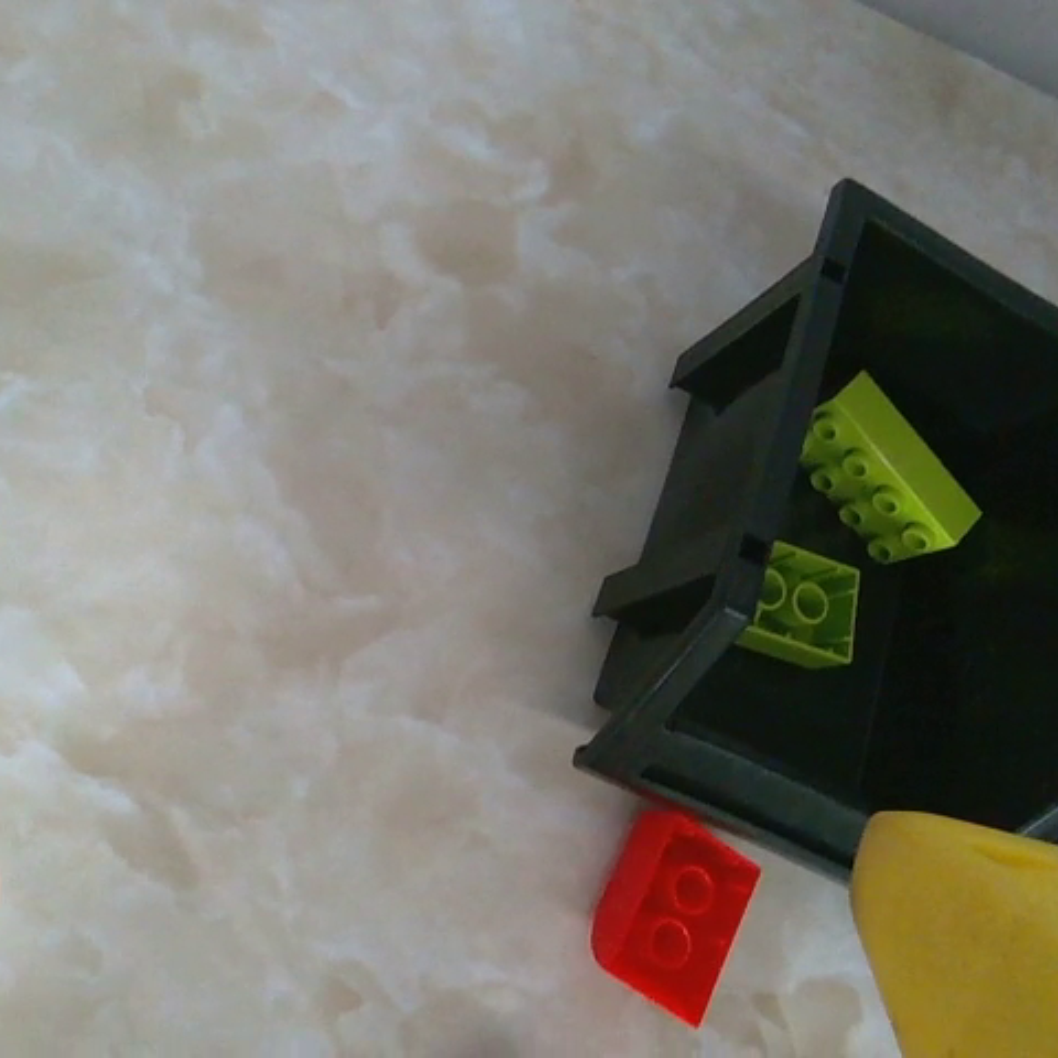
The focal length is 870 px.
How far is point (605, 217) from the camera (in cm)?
32.4
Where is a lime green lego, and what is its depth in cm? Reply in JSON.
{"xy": [867, 461], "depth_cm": 28.8}
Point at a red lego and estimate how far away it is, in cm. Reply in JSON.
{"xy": [677, 893], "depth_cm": 24.5}
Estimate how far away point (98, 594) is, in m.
0.242
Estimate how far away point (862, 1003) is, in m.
0.272
